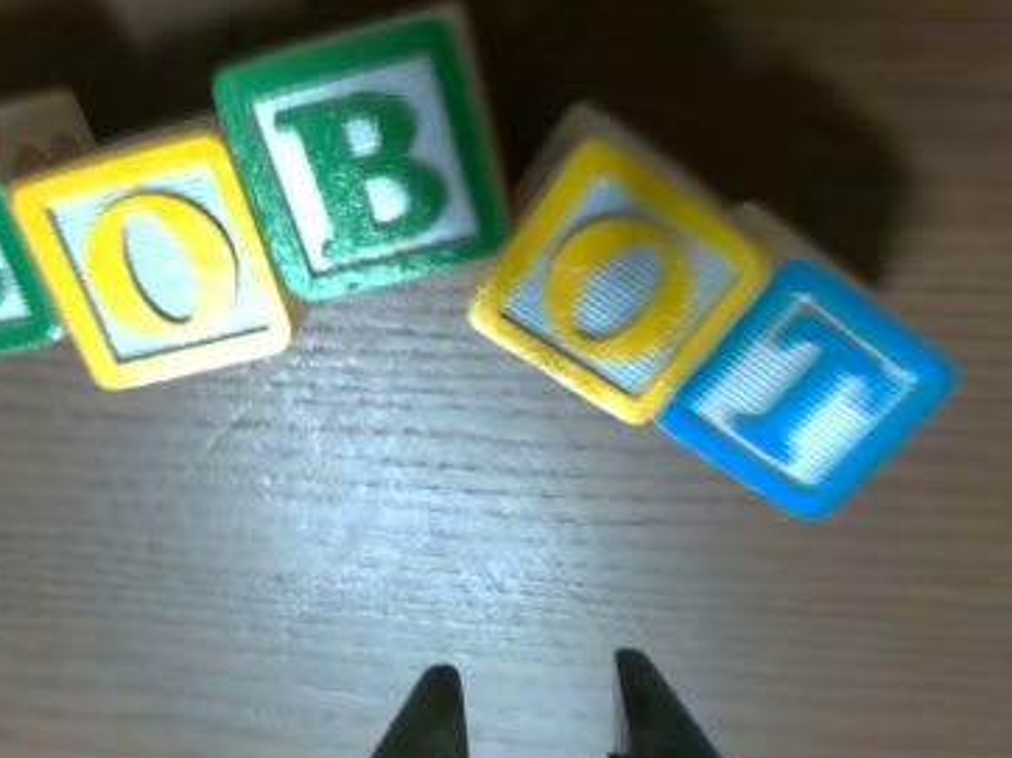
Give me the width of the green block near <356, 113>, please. 1.2in
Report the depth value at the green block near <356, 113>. 4.3in
